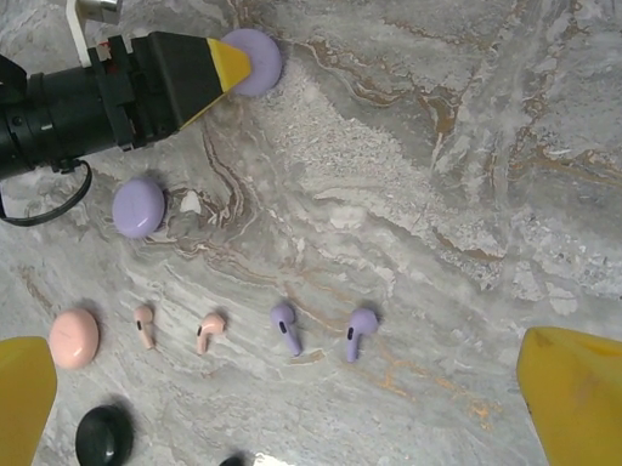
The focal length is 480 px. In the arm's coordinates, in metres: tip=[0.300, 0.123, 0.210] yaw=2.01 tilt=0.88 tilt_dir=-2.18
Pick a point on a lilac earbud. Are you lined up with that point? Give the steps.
Lilac earbud: pixel (283, 317)
Going straight down, the gripper lands at: (473, 328)
Gap right in the image ≈ -0.112 m
Gap up in the image ≈ 0.007 m
Image right, in the arm's axes = (cos(yaw), sin(yaw)) = (cos(2.01), sin(2.01)) = (-0.425, 0.905)
Image up, in the arm's axes = (-sin(yaw), cos(yaw)) = (-0.905, -0.425)
Move = gap right × image right + gap up × image up = -0.112 × (-0.425, 0.905) + 0.007 × (-0.905, -0.425) = (0.041, -0.104) m
New position = tip + move = (0.300, 0.123) + (0.041, -0.104) = (0.341, 0.019) m
Distance to move = √(0.041² + (-0.104)²) = 0.112 m
Lined up (within 0.02 m)? 0.112 ≥ 0.02, so no
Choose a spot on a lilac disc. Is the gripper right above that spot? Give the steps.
Lilac disc: pixel (256, 44)
Going straight down, the gripper lands at: (473, 328)
Gap right in the image ≈ -0.118 m
Gap up in the image ≈ 0.196 m
Image right, in the arm's axes = (cos(yaw), sin(yaw)) = (cos(2.01), sin(2.01)) = (-0.425, 0.905)
Image up, in the arm's axes = (-sin(yaw), cos(yaw)) = (-0.905, -0.425)
Move = gap right × image right + gap up × image up = -0.118 × (-0.425, 0.905) + 0.196 × (-0.905, -0.425) = (-0.127, -0.190) m
New position = tip + move = (0.300, 0.123) + (-0.127, -0.190) = (0.173, -0.067) m
Distance to move = √((-0.127)² + (-0.190)²) = 0.229 m
Lined up (within 0.02 m)? 0.229 ≥ 0.02, so no
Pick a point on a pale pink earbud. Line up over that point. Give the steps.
Pale pink earbud: pixel (213, 325)
Going straight down, the gripper lands at: (473, 328)
Gap right in the image ≈ -0.168 m
Gap up in the image ≈ 0.002 m
Image right, in the arm's axes = (cos(yaw), sin(yaw)) = (cos(2.01), sin(2.01)) = (-0.425, 0.905)
Image up, in the arm's axes = (-sin(yaw), cos(yaw)) = (-0.905, -0.425)
Move = gap right × image right + gap up × image up = -0.168 × (-0.425, 0.905) + 0.002 × (-0.905, -0.425) = (0.070, -0.153) m
New position = tip + move = (0.300, 0.123) + (0.070, -0.153) = (0.370, -0.030) m
Distance to move = √(0.070² + (-0.153)²) = 0.168 m
Lined up already (within 0.02 m)? 0.168 ≥ 0.02, so no
